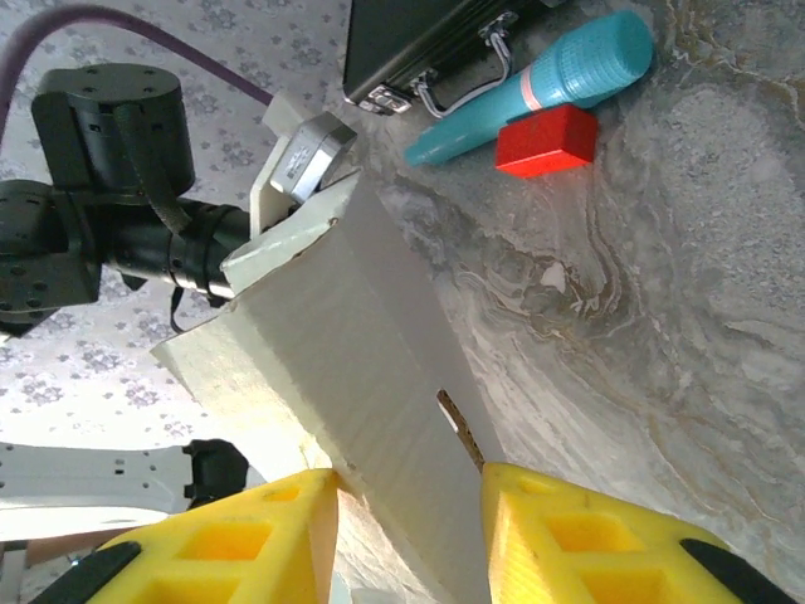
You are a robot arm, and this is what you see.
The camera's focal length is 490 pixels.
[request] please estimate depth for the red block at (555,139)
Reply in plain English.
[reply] The z-distance from the camera to the red block at (555,139) is 29.9 cm.
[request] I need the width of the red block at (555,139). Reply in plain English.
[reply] The breadth of the red block at (555,139) is about 3.8 cm.
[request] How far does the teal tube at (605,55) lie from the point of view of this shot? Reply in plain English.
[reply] From where the picture was taken, the teal tube at (605,55) is about 26.5 cm away.
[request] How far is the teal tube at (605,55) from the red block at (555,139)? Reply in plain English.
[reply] The straight-line distance between the teal tube at (605,55) and the red block at (555,139) is 5.1 cm.
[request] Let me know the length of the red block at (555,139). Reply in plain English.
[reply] The longest visible dimension of the red block at (555,139) is 6.5 cm.
